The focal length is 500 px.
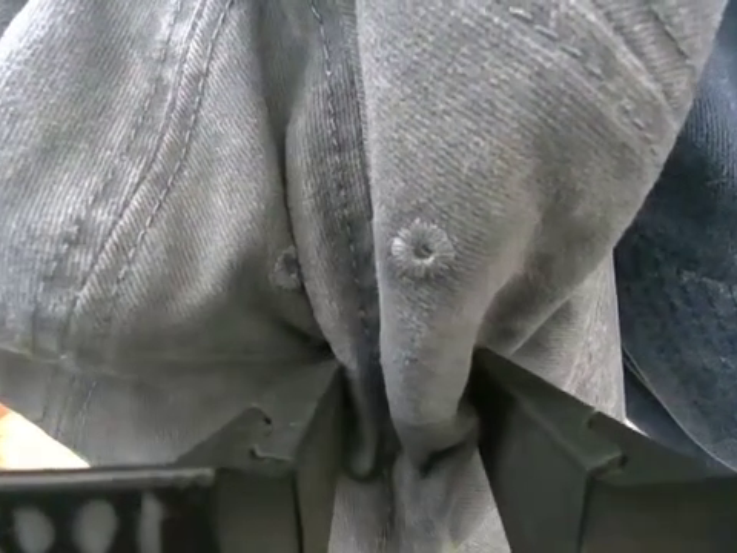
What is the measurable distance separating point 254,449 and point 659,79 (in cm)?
7.9

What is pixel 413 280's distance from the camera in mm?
79

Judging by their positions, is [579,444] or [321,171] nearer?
[579,444]

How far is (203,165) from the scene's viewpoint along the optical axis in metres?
0.093

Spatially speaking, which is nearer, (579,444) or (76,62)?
(579,444)

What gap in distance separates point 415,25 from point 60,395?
107 millimetres

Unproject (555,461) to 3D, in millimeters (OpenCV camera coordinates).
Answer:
(25, 25, 68)

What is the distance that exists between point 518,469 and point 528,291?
3.2 cm

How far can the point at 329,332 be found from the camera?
98 mm

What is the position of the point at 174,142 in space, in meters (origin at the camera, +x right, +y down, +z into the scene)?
(-0.036, -0.025, 0.091)

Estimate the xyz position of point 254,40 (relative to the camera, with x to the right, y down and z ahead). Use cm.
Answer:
(-2.1, -4.3, 9.0)

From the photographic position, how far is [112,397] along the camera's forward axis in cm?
11.0

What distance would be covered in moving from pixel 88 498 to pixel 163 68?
79 millimetres

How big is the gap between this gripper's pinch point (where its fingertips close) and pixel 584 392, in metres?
0.042

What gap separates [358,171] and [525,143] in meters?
0.030

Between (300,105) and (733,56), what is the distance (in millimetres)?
108

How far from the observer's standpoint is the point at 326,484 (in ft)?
0.260

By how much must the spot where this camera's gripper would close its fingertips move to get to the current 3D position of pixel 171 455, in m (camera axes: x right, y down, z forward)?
(-0.054, 0.020, 0.001)

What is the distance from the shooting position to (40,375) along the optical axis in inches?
4.29

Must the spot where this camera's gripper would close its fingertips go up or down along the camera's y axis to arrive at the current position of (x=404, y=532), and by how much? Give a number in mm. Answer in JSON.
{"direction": "down", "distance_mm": 33}

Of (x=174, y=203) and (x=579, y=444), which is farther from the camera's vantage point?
(x=174, y=203)

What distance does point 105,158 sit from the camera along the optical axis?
0.298ft

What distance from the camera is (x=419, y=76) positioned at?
7.3 centimetres

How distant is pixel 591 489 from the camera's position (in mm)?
59

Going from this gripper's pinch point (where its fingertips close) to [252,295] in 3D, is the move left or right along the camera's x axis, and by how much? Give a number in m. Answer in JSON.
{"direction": "left", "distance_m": 0.033}
